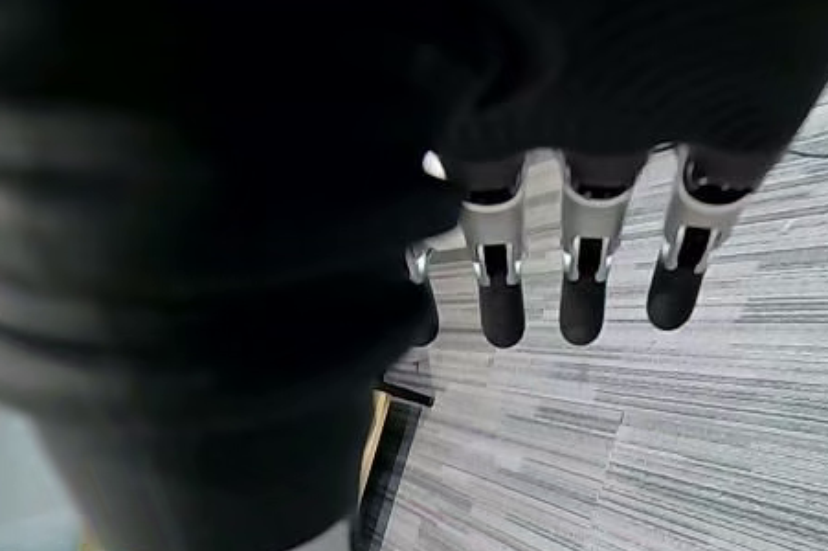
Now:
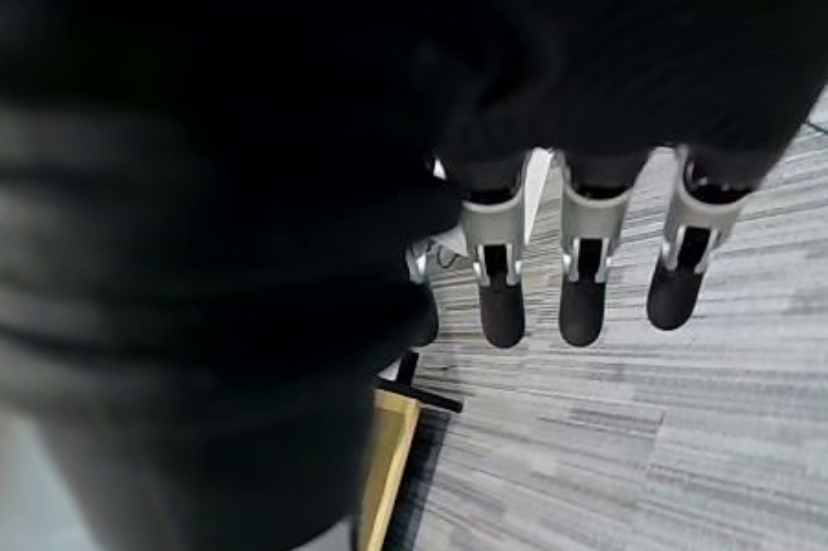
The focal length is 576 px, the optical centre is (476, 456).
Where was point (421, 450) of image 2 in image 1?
[392, 443]
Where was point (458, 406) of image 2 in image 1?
[429, 401]
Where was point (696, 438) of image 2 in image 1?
[653, 438]
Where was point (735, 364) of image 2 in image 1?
[690, 368]
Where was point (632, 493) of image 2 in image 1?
[592, 490]
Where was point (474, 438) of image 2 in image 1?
[443, 432]
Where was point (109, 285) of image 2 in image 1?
on the gripper
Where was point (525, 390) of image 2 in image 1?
[495, 387]
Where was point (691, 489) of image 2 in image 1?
[646, 487]
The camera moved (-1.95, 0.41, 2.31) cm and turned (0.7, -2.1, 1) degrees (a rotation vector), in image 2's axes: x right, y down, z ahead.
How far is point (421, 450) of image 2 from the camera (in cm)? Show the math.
Match in image 1: (392, 443)
Lens distortion: small
With the camera's turn undone = (392, 443) rotated by (-0.7, 2.1, -1) degrees = (413, 451)
Disparity in x = 413 - 421 = -8 px, too small to triangulate
Depth ≈ 139.3 cm
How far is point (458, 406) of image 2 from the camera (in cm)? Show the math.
Match in image 1: (429, 401)
Lens distortion: small
With the camera's turn undone = (429, 401) rotated by (-0.7, 2.1, -1) degrees = (449, 409)
Disparity in x = 449 - 458 = -9 px, too small to triangulate
Depth ≈ 128.9 cm
